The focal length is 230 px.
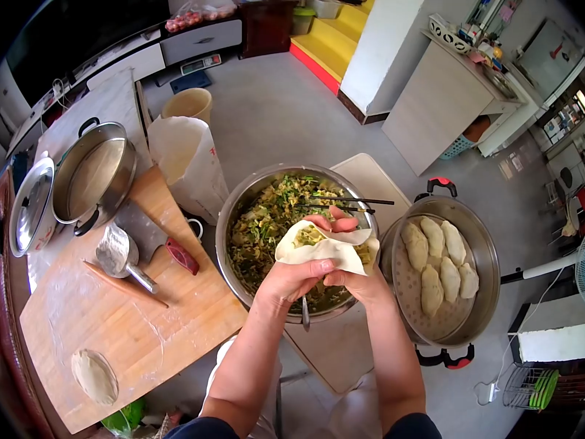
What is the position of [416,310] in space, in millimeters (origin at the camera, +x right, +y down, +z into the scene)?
(281, 205, 427)

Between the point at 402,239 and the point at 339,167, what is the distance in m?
0.28

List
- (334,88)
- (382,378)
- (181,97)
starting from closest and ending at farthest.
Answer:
(382,378) < (181,97) < (334,88)

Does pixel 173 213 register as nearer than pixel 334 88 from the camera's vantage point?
Yes

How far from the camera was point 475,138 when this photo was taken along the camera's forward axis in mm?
1018

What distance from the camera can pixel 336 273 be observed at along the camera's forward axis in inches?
11.67

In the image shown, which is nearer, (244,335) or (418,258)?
(244,335)

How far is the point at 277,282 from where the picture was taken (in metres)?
0.30

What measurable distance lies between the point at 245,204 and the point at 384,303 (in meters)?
0.36

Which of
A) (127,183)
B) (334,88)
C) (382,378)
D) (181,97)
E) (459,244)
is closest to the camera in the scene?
(382,378)

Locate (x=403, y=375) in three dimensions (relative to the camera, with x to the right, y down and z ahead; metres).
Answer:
(0.178, 0.253, 0.267)

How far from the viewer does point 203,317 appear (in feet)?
1.37

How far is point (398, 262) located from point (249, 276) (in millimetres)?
332

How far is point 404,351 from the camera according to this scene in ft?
0.92

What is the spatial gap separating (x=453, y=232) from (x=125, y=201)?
2.851ft

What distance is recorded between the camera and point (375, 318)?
1.042 feet

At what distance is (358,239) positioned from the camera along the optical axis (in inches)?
11.47

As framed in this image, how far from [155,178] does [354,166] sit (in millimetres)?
578

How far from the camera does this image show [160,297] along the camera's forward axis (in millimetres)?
415

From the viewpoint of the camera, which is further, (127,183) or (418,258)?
(127,183)

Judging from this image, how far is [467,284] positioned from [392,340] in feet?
0.98

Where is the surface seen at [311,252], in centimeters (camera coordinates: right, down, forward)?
(2.4, 4.1, 28.3)

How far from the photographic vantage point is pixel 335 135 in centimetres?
125.1
